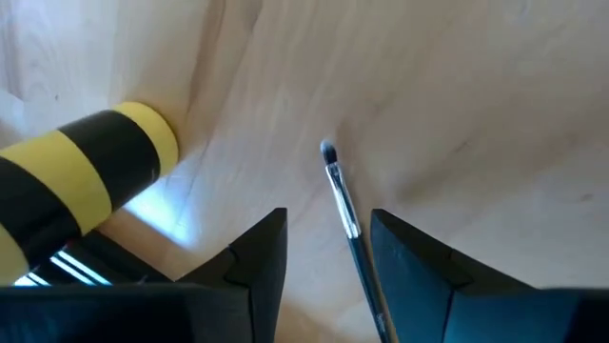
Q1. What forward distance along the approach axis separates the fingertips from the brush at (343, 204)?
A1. About 0.6 centimeters.

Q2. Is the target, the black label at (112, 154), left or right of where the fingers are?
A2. Left.

